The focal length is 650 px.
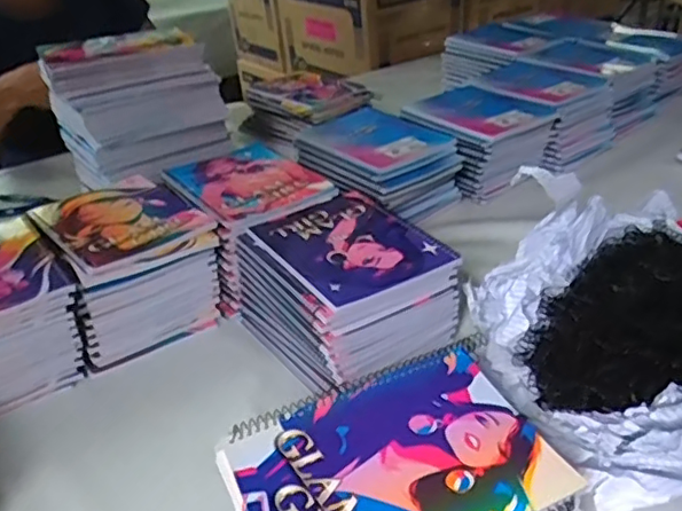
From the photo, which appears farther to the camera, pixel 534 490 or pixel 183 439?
pixel 183 439

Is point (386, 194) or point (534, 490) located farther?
point (386, 194)

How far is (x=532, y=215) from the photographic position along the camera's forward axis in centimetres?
91.5

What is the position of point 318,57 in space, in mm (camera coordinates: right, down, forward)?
(-63, -545, 1775)

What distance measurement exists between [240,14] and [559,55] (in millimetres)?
1162

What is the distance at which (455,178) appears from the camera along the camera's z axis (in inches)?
37.78

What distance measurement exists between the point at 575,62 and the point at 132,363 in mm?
950

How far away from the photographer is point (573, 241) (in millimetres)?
642

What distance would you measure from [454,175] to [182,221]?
1.355 feet

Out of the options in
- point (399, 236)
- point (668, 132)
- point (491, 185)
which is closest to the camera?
point (399, 236)

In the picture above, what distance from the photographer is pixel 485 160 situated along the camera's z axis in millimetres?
938

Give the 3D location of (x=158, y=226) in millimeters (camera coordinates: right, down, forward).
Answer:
(-207, -33, 737)

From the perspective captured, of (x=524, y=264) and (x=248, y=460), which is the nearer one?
(x=248, y=460)

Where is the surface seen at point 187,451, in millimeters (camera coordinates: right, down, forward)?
(-136, 175, 580)

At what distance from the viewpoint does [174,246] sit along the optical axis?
0.705 m

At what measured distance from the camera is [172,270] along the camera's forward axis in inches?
28.54

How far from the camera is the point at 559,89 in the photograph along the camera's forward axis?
3.433 ft

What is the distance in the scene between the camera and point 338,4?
5.267 ft

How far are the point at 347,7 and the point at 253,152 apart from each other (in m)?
0.826

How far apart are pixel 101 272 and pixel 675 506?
56.0cm

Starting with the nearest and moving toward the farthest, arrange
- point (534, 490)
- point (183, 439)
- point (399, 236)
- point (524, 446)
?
point (534, 490) → point (524, 446) → point (183, 439) → point (399, 236)

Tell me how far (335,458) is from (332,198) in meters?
0.403

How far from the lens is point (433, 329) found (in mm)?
654
